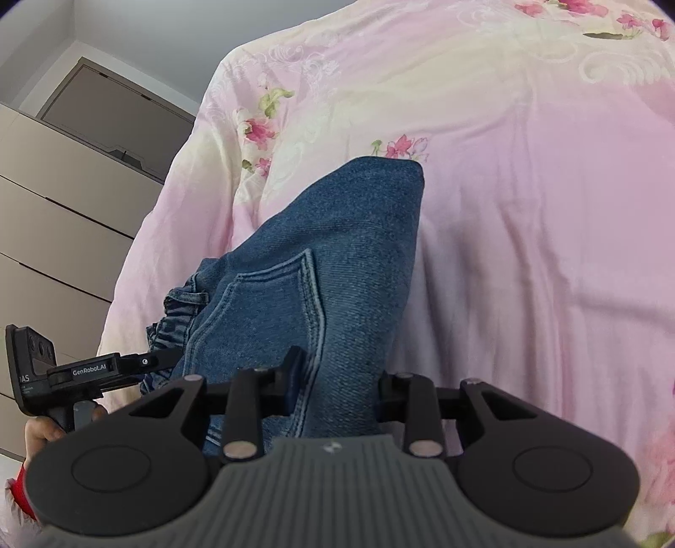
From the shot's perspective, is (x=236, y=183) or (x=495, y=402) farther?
(x=236, y=183)

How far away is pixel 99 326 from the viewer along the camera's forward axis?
159.1cm

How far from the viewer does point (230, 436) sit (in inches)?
2.41

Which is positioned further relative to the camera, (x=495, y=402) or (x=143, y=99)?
(x=143, y=99)

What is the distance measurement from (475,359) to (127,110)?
3.13m

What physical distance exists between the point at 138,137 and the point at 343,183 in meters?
2.90

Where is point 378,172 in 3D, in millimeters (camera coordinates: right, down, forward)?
(24, -57, 156)

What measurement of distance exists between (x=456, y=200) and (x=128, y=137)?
9.519 ft

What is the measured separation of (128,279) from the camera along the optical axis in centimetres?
41.1

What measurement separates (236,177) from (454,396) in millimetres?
523

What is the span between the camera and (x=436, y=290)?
0.668 feet

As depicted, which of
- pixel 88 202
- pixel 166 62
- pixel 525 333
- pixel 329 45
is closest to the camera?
pixel 525 333

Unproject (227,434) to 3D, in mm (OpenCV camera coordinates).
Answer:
(-23, 34, 62)

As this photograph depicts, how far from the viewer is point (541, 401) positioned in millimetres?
133

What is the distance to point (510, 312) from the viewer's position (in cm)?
16.4

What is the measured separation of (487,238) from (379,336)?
119 mm

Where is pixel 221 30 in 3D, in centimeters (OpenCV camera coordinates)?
(-78.8, -179.3, 159.1)

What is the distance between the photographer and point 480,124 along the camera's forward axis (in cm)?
22.2

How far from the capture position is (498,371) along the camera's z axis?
15.7 centimetres

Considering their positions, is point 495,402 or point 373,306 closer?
point 495,402

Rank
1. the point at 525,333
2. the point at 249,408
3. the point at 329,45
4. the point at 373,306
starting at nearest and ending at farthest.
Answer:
the point at 249,408 → the point at 373,306 → the point at 525,333 → the point at 329,45

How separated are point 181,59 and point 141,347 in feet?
8.88

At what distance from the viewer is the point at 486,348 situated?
0.17 m
